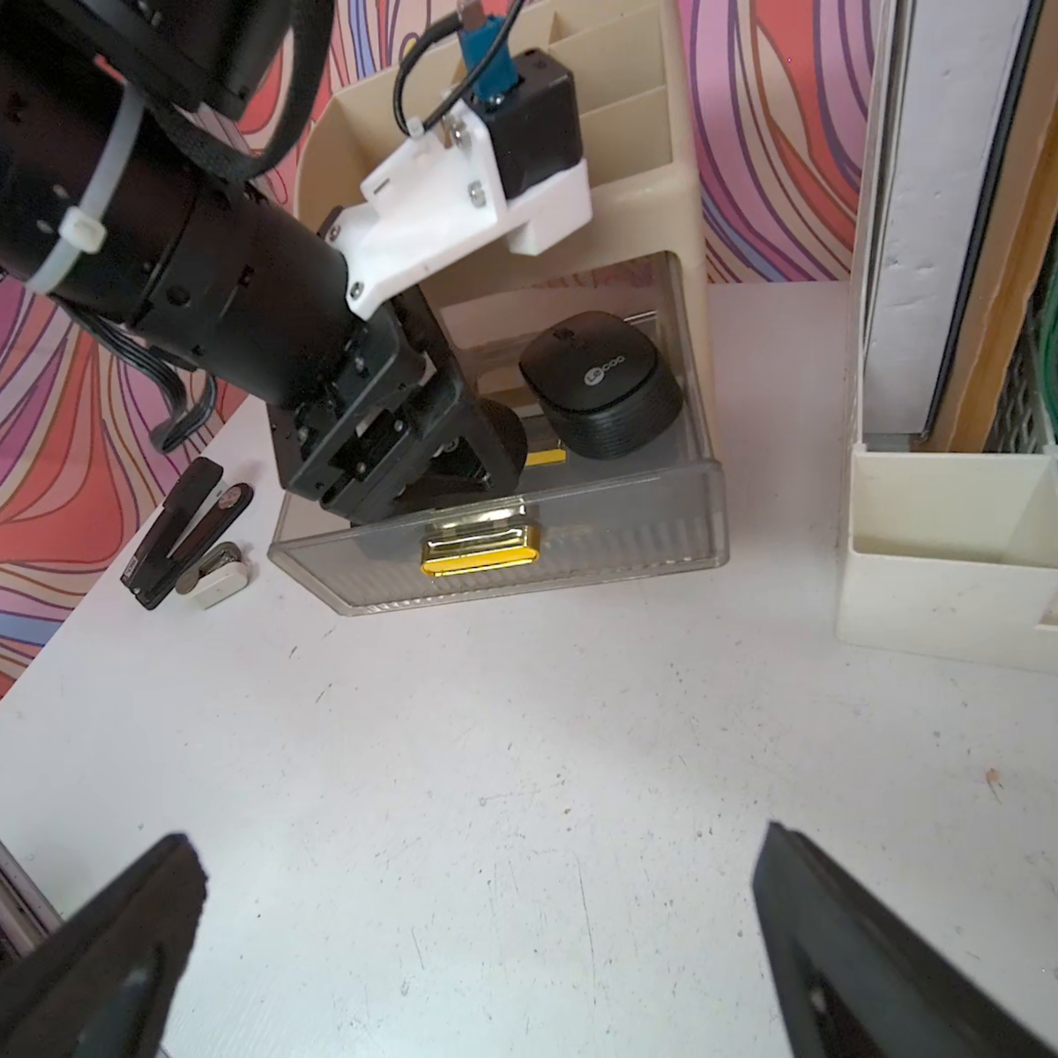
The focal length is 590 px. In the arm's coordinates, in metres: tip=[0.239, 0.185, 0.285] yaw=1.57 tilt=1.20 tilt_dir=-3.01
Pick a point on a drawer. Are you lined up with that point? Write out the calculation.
Drawer: at (493, 568)
Spot straight below the gripper: (671, 1012)
Gap right in the image ~ -0.033 m
Gap up in the image ~ 0.137 m
Image right, in the arm's axes = (cos(yaw), sin(yaw)) = (cos(1.57), sin(1.57)) = (0.001, 1.000)
Image up, in the arm's axes = (-sin(yaw), cos(yaw)) = (-1.000, 0.001)
Move = gap right * image right + gap up * image up = -0.033 * (0.001, 1.000) + 0.137 * (-1.000, 0.001) = (-0.137, -0.033) m
New position = tip + move = (0.239, 0.185) + (-0.137, -0.033) = (0.102, 0.152) m
Length of the move = sqrt((-0.137)**2 + (-0.033)**2) = 0.141 m
Lined up (within 0.02 m)? 0.141 >= 0.02, so no
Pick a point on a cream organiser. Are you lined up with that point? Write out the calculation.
Cream organiser: at (630, 138)
Spot straight below the gripper: (671, 1012)
Gap right in the image ~ 0.064 m (as if seen from straight overhead; perspective puts the point's pixel left of the landing spot)
Gap up in the image ~ 0.287 m
Image right, in the arm's axes = (cos(yaw), sin(yaw)) = (cos(1.57), sin(1.57)) = (0.001, 1.000)
Image up, in the arm's axes = (-sin(yaw), cos(yaw)) = (-1.000, 0.001)
Move = gap right * image right + gap up * image up = 0.064 * (0.001, 1.000) + 0.287 * (-1.000, 0.001) = (-0.287, 0.064) m
New position = tip + move = (0.239, 0.185) + (-0.287, 0.064) = (-0.048, 0.249) m
Length of the move = sqrt((-0.287)**2 + 0.064**2) = 0.294 m
Lined up (within 0.02 m)? 0.294 >= 0.02, so no
